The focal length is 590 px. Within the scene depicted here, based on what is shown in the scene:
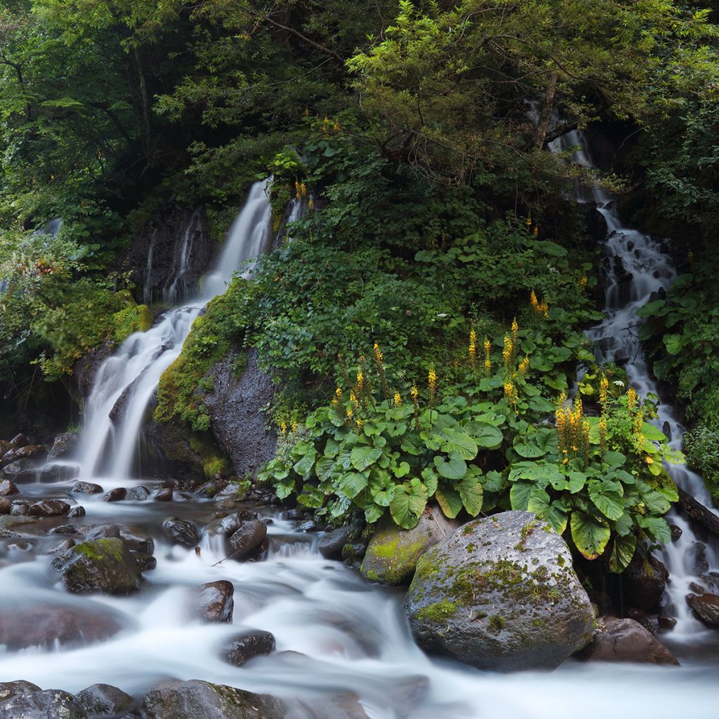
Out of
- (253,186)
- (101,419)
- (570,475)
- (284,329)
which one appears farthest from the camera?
(253,186)

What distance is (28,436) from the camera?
11.2 m

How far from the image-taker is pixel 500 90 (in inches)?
365

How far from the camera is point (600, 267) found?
934cm

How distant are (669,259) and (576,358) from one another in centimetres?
325

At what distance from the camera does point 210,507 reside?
22.7 ft

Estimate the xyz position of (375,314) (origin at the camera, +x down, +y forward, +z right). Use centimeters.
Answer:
(-53, 698, 18)

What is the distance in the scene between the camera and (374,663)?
439cm

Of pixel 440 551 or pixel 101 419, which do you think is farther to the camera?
pixel 101 419

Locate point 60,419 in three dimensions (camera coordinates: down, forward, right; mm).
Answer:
(1106, 11016, -5534)

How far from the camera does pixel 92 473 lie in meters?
8.75

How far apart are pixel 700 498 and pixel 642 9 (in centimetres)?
534

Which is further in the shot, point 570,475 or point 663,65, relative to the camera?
point 663,65

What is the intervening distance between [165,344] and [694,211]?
8141 millimetres

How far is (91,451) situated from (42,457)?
133 cm

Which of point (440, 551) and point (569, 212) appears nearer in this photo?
point (440, 551)

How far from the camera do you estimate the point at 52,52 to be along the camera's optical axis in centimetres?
1249

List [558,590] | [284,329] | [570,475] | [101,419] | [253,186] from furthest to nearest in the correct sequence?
[253,186], [101,419], [284,329], [570,475], [558,590]

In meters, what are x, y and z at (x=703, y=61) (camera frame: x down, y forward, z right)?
(-3.47, 6.91, 4.00)

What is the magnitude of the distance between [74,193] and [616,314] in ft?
36.5

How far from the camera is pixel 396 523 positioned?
5.12m

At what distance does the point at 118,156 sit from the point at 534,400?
1218 cm

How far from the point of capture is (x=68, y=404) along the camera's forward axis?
10875 mm
